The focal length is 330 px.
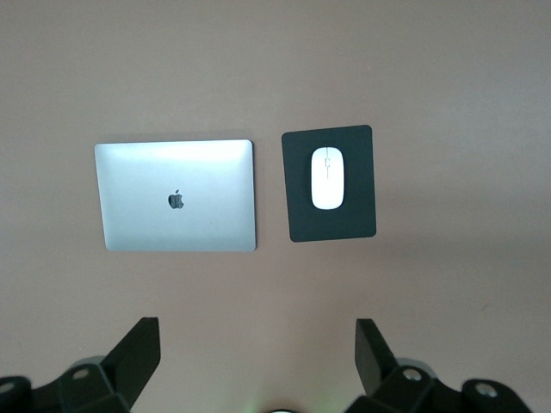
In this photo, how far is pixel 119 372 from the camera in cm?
11.4

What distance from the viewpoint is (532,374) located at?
2.183ft

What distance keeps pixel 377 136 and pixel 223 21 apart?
0.343 m

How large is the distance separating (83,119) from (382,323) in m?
0.709

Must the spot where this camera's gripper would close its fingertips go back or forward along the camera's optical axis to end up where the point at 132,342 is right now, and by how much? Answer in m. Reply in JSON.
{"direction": "back", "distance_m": 0.040}

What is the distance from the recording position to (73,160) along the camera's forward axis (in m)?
0.649

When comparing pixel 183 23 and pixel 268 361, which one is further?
pixel 268 361

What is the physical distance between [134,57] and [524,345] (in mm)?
933

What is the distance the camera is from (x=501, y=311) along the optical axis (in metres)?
0.647

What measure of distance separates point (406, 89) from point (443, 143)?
119mm

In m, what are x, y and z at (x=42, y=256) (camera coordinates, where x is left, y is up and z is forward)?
(0.491, -0.097, 0.689)

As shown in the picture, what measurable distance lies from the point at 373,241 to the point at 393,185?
0.370 ft

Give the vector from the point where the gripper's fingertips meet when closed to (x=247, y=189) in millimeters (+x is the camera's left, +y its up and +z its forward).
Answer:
(47, 101, 463)

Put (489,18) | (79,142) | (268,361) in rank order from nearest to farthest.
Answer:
1. (489,18)
2. (79,142)
3. (268,361)

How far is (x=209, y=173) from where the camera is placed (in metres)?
0.627

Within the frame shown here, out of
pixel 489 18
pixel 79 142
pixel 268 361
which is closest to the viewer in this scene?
pixel 489 18

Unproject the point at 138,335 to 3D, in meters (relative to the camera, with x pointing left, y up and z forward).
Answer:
(0.055, -0.049, 0.130)

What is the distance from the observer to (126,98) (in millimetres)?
622

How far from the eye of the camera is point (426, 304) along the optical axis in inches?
25.77

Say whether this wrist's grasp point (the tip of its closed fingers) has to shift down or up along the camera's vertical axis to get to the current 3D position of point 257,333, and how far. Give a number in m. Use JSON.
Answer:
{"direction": "down", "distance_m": 0.193}

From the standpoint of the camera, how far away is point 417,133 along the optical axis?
600 millimetres

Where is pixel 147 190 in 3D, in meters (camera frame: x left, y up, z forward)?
(0.252, 0.038, 0.642)

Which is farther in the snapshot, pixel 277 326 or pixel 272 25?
pixel 277 326

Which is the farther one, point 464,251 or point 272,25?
point 464,251

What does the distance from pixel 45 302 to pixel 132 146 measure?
395 millimetres

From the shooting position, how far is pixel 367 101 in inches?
23.48

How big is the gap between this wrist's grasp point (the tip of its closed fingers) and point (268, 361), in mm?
593
